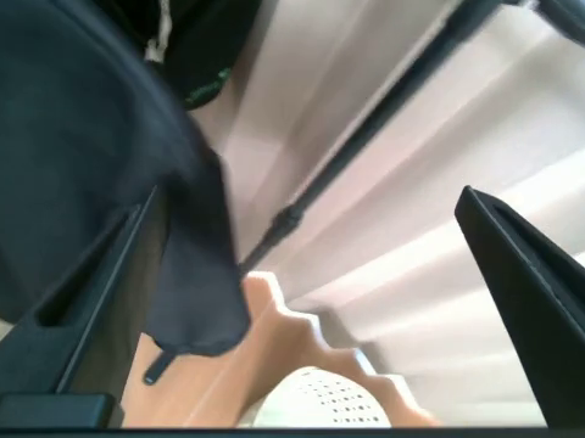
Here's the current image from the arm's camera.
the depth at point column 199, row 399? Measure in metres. 1.129 metres
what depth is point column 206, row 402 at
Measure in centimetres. 113.4 centimetres
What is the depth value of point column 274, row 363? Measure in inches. 48.8 inches
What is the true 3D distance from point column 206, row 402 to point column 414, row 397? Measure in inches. 23.8 inches
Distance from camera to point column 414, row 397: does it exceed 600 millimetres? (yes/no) yes
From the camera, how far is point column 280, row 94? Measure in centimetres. 71.2 centimetres
